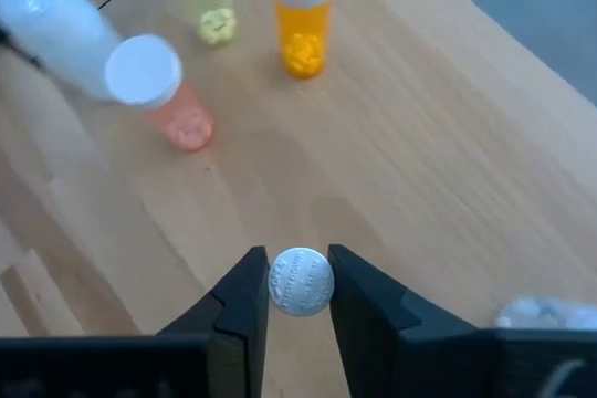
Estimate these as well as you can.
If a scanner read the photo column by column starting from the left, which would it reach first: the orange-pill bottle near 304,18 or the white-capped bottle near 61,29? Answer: the white-capped bottle
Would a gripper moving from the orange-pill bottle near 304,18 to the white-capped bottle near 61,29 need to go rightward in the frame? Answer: no
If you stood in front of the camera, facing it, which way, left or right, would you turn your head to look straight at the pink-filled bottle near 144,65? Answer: right
